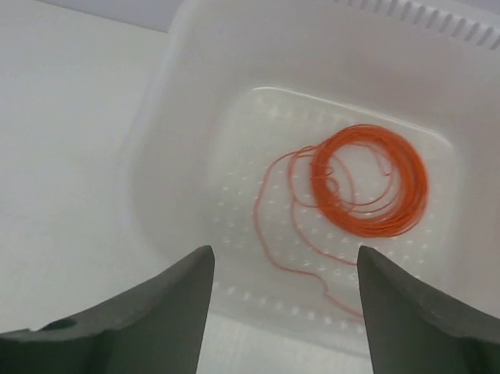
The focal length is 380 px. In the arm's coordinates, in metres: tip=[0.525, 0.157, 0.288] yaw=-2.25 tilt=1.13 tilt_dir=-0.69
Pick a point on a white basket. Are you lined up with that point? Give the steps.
White basket: at (275, 64)
Spot straight below the gripper: (277, 294)
Offset right in the image: about -0.003 m
Offset up in the image: about 0.243 m
Image right, in the arm's axes = (cos(yaw), sin(yaw)) = (cos(-2.25), sin(-2.25)) = (-0.628, -0.778)
Image up, in the arm's axes = (-sin(yaw), cos(yaw)) = (0.778, -0.628)
Move = offset right * image right + offset up * image up = -0.003 * (-0.628, -0.778) + 0.243 * (0.778, -0.628) = (0.191, -0.150) m
Goal = tip + move = (0.525, 0.157) + (0.191, -0.150) = (0.716, 0.007) m
Distance to move = sqrt(0.191^2 + (-0.150)^2) = 0.243 m
Lined up (within 0.02 m)? 0.243 >= 0.02, so no
